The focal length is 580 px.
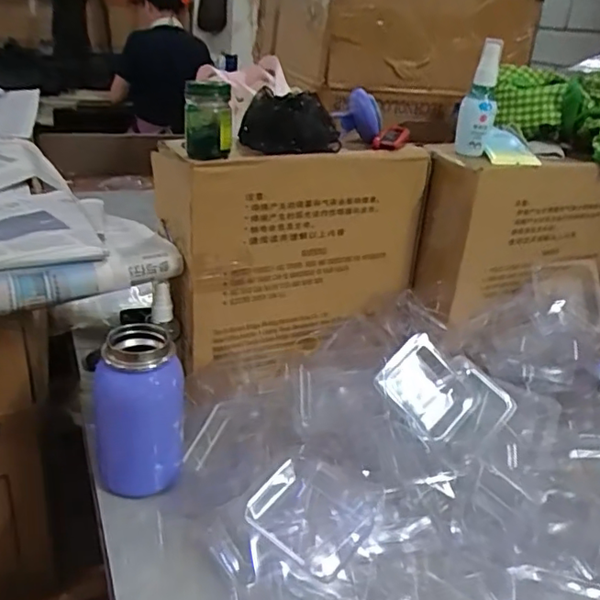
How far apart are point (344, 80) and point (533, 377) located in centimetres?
50.0

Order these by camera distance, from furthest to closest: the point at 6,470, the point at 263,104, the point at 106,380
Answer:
the point at 6,470, the point at 263,104, the point at 106,380

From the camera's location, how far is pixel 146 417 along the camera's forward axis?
49.7 centimetres

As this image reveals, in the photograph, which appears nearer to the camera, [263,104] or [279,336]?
[263,104]

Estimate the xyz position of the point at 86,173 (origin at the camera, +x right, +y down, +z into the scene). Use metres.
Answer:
(-0.562, -0.333, 1.538)

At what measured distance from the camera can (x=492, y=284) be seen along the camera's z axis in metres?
0.701

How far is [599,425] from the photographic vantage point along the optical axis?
0.608 m

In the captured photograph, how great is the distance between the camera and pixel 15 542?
715mm

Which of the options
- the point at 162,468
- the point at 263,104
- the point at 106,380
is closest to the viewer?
the point at 106,380

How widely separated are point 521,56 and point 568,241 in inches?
13.24

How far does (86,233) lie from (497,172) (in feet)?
1.455

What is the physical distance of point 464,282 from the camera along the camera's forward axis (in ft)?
2.222

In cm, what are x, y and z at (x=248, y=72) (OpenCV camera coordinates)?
(-7.1, -31.3, 80.1)

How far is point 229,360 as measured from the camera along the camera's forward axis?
64.9 centimetres

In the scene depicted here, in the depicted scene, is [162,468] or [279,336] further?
[279,336]

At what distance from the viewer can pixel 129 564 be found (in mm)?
461

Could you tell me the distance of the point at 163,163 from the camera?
0.584 m

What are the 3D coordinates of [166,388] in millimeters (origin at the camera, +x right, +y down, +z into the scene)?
(-114, 76, 499)

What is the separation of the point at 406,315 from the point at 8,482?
49.9 cm

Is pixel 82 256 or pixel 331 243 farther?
pixel 331 243

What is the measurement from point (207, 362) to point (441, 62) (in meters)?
0.543

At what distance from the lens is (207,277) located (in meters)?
0.600

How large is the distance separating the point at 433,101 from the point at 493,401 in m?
0.493
